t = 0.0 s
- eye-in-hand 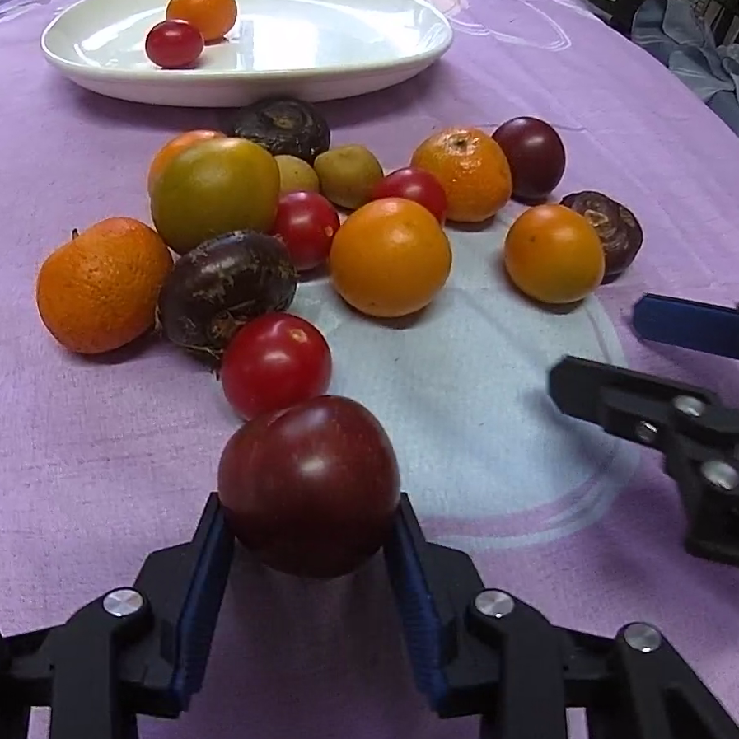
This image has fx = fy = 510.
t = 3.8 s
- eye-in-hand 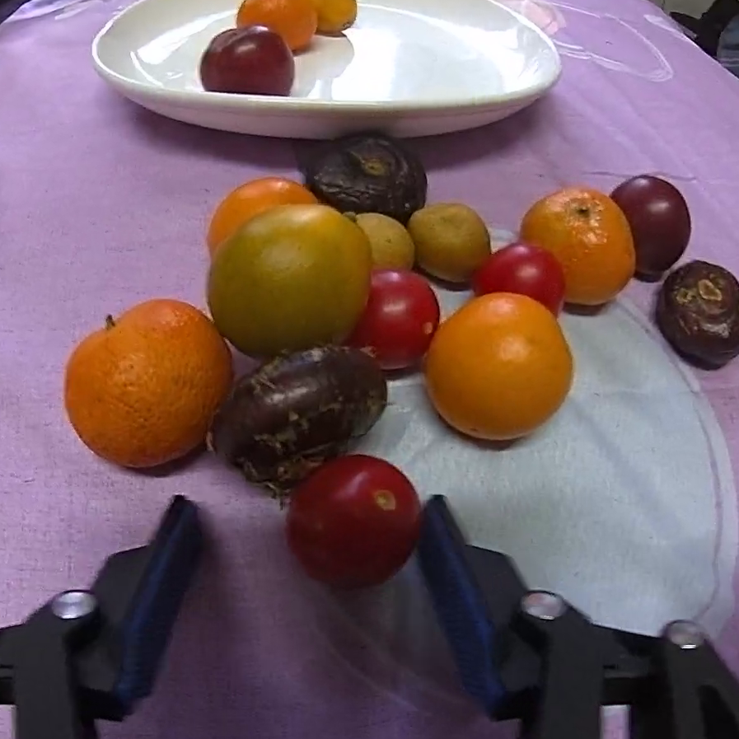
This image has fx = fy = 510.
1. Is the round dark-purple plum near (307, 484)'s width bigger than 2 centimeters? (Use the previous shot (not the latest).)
yep
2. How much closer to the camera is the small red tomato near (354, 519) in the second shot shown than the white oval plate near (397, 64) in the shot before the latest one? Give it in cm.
10.6 centimeters
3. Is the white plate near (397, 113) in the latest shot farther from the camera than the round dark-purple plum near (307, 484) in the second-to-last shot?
yep
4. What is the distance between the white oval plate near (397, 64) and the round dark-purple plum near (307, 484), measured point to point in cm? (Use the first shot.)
20.5 centimeters
